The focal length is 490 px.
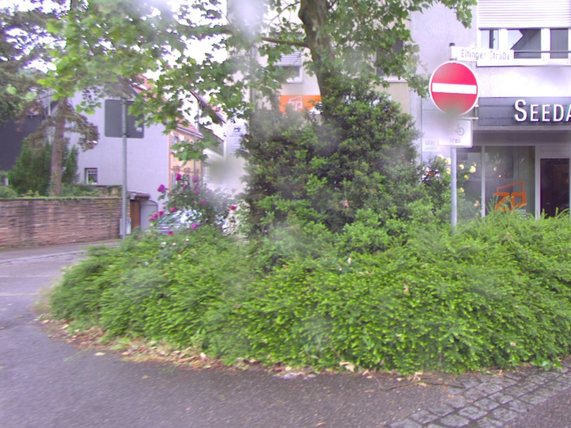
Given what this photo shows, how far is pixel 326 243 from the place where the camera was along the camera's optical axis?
5532 mm

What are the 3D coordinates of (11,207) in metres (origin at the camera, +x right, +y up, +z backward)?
(-11.10, 0.31, -21.71)

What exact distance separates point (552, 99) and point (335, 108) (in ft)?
21.6

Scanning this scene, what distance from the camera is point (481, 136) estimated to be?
1254cm

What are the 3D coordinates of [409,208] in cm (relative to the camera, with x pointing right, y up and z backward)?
(143, 6, -550)

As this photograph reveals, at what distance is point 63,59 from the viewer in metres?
7.26

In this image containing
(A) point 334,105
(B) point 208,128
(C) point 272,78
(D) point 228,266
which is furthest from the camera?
(B) point 208,128

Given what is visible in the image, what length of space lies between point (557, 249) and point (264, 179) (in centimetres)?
350

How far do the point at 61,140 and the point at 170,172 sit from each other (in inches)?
375

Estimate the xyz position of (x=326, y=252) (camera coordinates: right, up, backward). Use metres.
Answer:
(0.44, -0.38, -5.14)

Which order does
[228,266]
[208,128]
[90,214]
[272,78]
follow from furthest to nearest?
[90,214]
[208,128]
[272,78]
[228,266]

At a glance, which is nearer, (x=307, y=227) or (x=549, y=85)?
(x=307, y=227)

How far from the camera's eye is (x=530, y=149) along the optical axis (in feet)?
42.5

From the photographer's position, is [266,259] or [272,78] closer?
[266,259]

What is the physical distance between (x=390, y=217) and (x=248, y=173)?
198cm

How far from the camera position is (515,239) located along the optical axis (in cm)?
473

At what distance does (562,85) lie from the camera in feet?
33.2

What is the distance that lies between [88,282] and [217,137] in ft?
7.81

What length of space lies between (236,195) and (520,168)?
375 inches

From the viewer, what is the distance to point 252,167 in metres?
6.27

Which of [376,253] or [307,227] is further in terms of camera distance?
[307,227]

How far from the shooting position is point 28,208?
2262 cm

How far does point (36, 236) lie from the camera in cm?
2317
